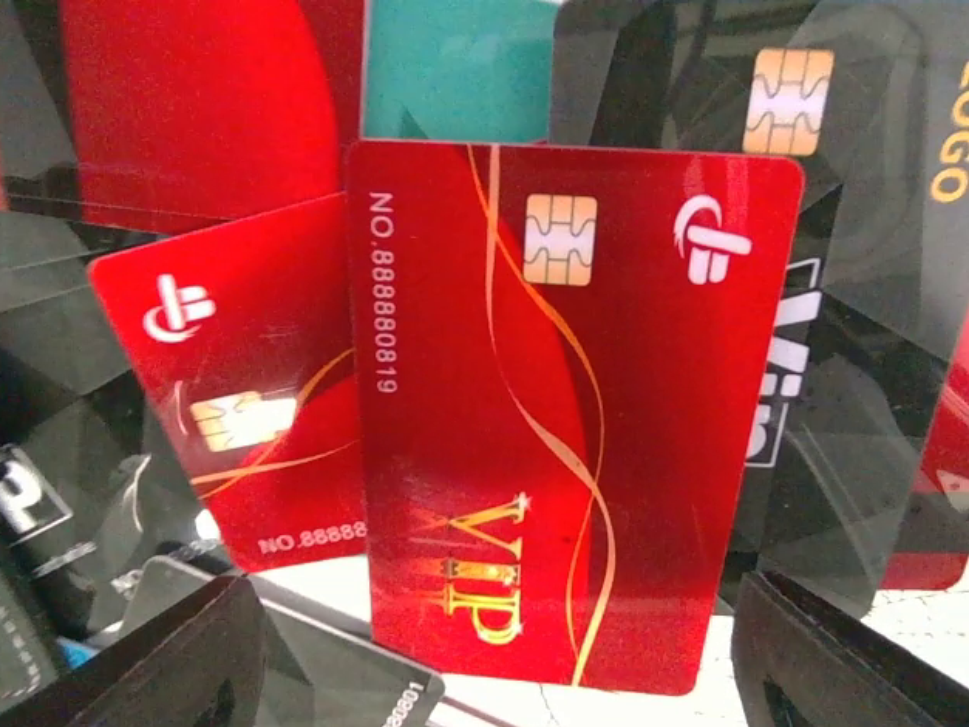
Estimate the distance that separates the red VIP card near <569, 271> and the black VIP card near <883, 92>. Roughly 1.6 in in a straight line.
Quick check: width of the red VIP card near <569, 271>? About 2.1 in across.
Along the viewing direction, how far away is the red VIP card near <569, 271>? 3.3 in, roughly.
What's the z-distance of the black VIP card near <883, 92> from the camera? It's 3.0 in away.
